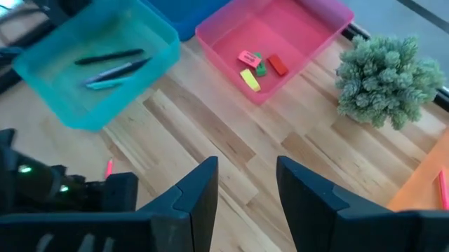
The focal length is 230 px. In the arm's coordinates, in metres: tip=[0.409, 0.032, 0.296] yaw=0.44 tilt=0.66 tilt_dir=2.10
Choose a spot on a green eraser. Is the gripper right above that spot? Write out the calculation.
Green eraser: at (261, 69)
Spot straight below the gripper: (247, 187)
Error right in the picture ≈ 0.032 m
Error up in the picture ≈ 0.230 m
Picture right, in the arm's axes = (cos(yaw), sin(yaw)) = (cos(0.44), sin(0.44)) = (0.905, 0.426)
Picture up, in the arm's axes = (-sin(yaw), cos(yaw)) = (-0.426, 0.905)
Move = error right * picture right + error up * picture up = 0.032 * (0.905, 0.426) + 0.230 * (-0.426, 0.905) = (-0.069, 0.222) m
New position = tip + move = (0.409, 0.032) + (-0.069, 0.222) = (0.340, 0.254) m
Distance to move = sqrt((-0.069)^2 + 0.222^2) = 0.232 m
Lined up (within 0.02 m)? 0.232 >= 0.02, so no
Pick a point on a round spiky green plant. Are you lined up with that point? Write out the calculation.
Round spiky green plant: at (389, 81)
Spot straight below the gripper: (247, 187)
Error right in the picture ≈ 0.199 m
Error up in the picture ≈ 0.138 m
Picture right, in the arm's axes = (cos(yaw), sin(yaw)) = (cos(0.44), sin(0.44)) = (0.905, 0.426)
Picture up, in the arm's axes = (-sin(yaw), cos(yaw)) = (-0.426, 0.905)
Move = error right * picture right + error up * picture up = 0.199 * (0.905, 0.426) + 0.138 * (-0.426, 0.905) = (0.121, 0.210) m
New position = tip + move = (0.409, 0.032) + (0.121, 0.210) = (0.530, 0.242) m
Distance to move = sqrt(0.121^2 + 0.210^2) = 0.242 m
Lined up (within 0.02 m)? 0.242 >= 0.02, so no
